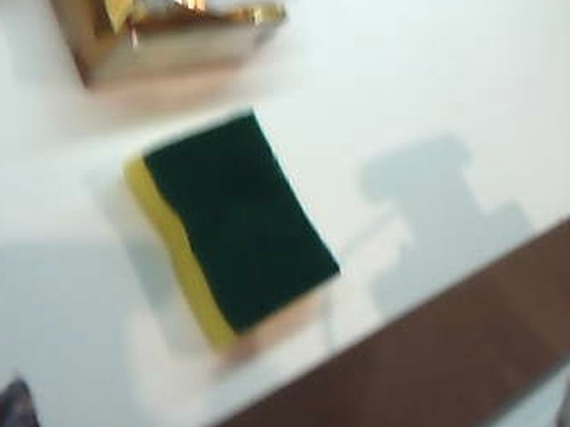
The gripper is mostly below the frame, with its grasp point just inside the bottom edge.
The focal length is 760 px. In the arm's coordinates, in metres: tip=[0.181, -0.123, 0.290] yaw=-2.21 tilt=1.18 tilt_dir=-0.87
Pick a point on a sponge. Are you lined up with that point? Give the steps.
Sponge: pixel (236, 224)
Spot straight below the gripper: below the picture
Gap right in the picture ≈ 0.072 m
Gap up in the picture ≈ 0.146 m
Picture right, in the arm's axes = (cos(yaw), sin(yaw)) = (cos(-2.21), sin(-2.21)) = (-0.597, -0.803)
Picture up, in the arm's axes = (-sin(yaw), cos(yaw)) = (0.803, -0.597)
Move = gap right × picture right + gap up × picture up = 0.072 × (-0.597, -0.803) + 0.146 × (0.803, -0.597) = (0.074, -0.145) m
Target = tip + move = (0.181, -0.123) + (0.074, -0.145) = (0.255, -0.268) m
Distance to move = √(0.074² + (-0.145)²) = 0.163 m
Lined up (within 0.02 m)? 0.163 ≥ 0.02, so no
